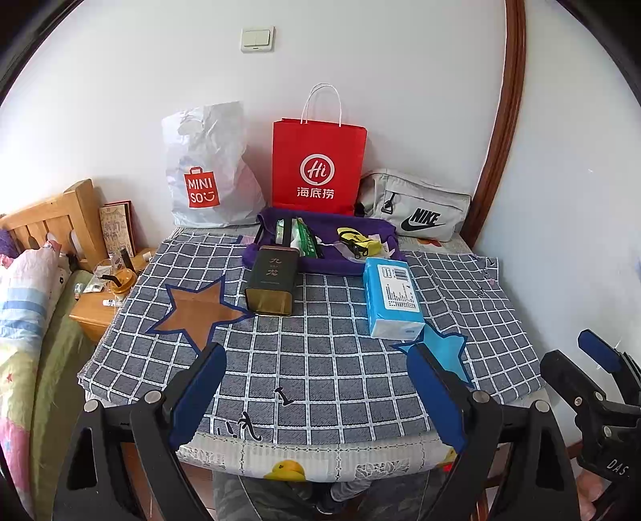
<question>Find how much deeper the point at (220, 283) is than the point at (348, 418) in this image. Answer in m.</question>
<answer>0.168</answer>
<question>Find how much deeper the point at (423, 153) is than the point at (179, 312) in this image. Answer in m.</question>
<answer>0.262</answer>
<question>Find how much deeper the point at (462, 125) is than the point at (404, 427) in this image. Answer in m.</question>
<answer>0.297</answer>
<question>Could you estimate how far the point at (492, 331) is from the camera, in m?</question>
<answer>0.432</answer>
